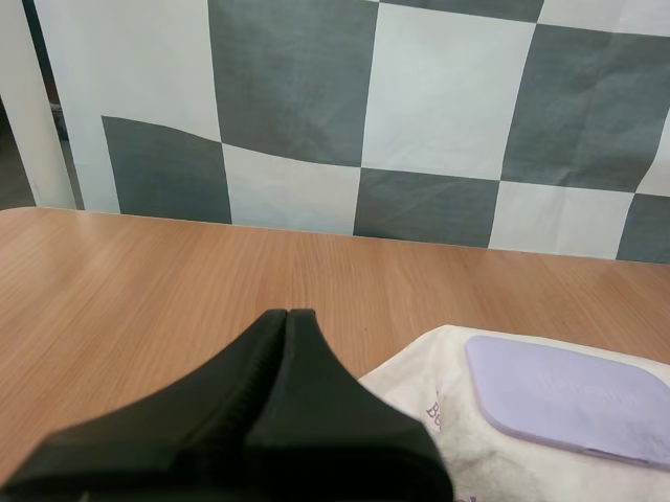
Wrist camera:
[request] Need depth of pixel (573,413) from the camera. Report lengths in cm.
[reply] 18.5 cm
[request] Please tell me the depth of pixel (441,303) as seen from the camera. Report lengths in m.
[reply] 0.373 m
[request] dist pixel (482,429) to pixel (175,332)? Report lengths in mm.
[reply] 230 mm
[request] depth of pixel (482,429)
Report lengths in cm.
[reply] 18.2 cm
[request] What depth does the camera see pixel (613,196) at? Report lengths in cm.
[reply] 45.7 cm
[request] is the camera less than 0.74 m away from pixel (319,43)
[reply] yes
